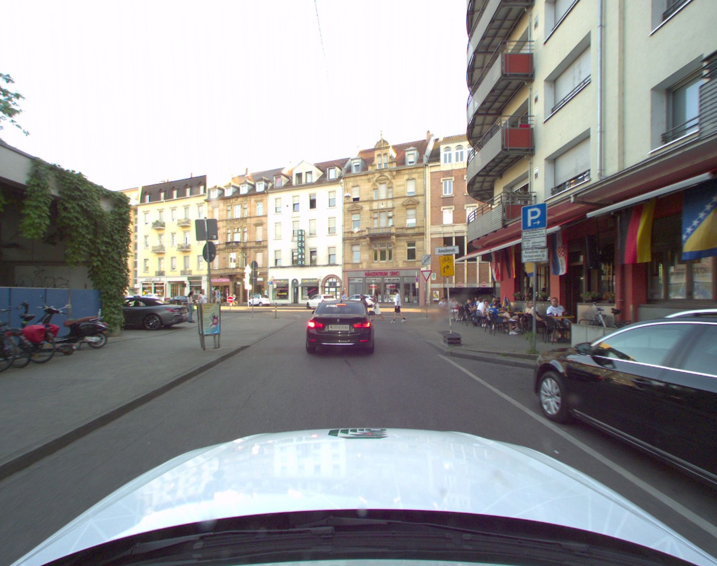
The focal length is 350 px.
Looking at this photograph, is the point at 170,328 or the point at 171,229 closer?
the point at 170,328

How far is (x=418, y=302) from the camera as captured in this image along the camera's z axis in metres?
42.4

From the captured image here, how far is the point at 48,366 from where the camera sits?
696 cm

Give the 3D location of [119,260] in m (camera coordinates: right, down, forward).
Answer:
(-8.37, -0.78, 12.32)

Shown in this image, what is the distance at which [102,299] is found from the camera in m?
11.8

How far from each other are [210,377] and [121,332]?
27.4 ft

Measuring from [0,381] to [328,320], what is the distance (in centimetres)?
600

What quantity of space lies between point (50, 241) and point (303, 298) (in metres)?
36.9

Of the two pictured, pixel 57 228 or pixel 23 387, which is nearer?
pixel 23 387

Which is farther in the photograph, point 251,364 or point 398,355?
point 398,355

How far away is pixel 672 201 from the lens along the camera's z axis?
26.5 ft

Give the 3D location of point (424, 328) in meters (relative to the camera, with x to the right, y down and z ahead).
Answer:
(3.05, 2.09, 16.42)

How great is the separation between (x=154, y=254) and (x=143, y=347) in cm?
5744

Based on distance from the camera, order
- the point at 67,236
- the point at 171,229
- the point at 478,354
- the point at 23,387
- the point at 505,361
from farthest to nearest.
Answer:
the point at 171,229
the point at 67,236
the point at 478,354
the point at 505,361
the point at 23,387

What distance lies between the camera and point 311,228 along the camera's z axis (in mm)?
48305

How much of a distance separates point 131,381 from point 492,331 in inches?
474

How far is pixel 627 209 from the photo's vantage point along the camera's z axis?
903cm

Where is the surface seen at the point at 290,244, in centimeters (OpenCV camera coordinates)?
(-940, -527, 4917)

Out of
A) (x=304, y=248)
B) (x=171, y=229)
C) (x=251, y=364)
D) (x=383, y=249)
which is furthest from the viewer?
(x=171, y=229)

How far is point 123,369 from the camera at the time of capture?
22.5ft

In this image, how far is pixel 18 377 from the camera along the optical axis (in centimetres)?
593

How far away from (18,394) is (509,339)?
1185cm

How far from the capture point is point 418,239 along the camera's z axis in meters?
42.7
